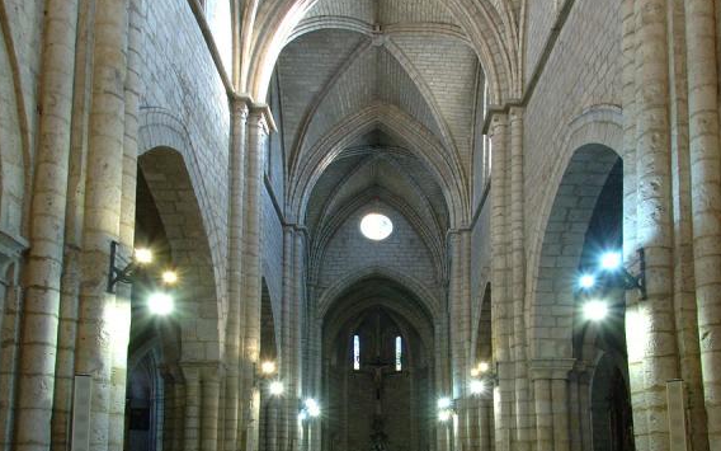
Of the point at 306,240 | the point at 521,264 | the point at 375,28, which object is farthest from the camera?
the point at 306,240

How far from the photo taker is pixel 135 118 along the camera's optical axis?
453 inches

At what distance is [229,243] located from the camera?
800 inches

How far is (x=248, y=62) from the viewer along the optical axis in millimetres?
21805

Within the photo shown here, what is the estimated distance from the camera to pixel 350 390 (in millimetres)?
50002

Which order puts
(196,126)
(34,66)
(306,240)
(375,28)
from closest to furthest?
1. (34,66)
2. (196,126)
3. (375,28)
4. (306,240)

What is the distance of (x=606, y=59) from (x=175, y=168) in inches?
276

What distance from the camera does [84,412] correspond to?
9.72 meters

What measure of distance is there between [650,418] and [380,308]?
129ft

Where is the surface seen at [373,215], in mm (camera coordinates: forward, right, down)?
(43388, 604, -455)

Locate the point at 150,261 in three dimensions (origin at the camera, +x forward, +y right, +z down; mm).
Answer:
(18409, -3956, 671)

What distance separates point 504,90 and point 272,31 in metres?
5.55

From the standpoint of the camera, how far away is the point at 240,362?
2066 cm

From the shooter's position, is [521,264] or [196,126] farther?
[521,264]

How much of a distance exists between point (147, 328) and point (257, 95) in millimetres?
7490

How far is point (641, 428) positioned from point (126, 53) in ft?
23.8

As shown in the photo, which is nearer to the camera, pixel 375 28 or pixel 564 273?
pixel 564 273

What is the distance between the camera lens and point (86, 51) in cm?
1072

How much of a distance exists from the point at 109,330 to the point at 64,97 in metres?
2.48

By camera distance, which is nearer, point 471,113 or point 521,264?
point 521,264

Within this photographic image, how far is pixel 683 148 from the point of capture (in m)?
10.1

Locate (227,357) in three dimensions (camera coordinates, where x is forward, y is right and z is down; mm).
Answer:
(19302, -2628, 2621)

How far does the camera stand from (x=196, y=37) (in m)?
17.1
